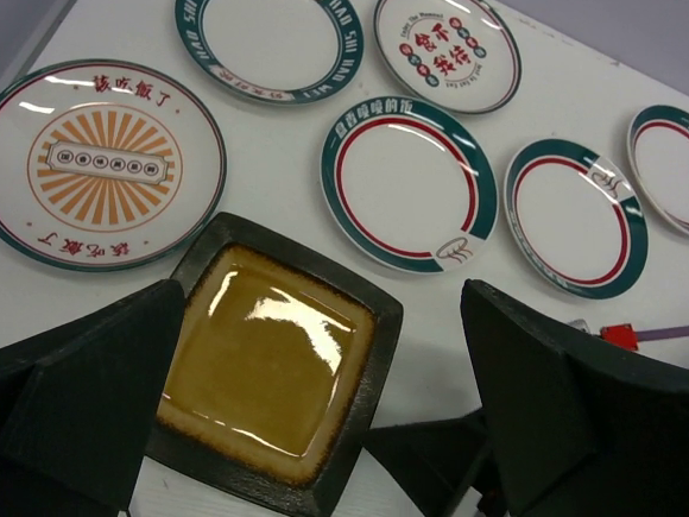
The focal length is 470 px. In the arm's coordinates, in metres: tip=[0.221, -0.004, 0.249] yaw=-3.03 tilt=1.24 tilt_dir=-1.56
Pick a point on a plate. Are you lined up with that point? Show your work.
Plate: at (96, 157)
Going straight down, the gripper lands at: (248, 359)
Gap right in the picture ≈ -0.140 m
Gap up in the picture ≈ 0.167 m
Picture right, in the arm's axes = (cos(yaw), sin(yaw)) = (cos(-3.03), sin(-3.03)) = (-0.994, -0.111)
Picture up, in the arm's axes = (-sin(yaw), cos(yaw)) = (0.111, -0.994)
Move = gap right × picture right + gap up × picture up = -0.140 × (-0.994, -0.111) + 0.167 × (0.111, -0.994) = (0.158, -0.150) m
Target = tip + move = (0.221, -0.004) + (0.158, -0.150) = (0.379, -0.154) m
Length of the move = √(0.158² + (-0.150)²) = 0.218 m
Lined up (within 0.02 m)? 0.218 ≥ 0.02, so no
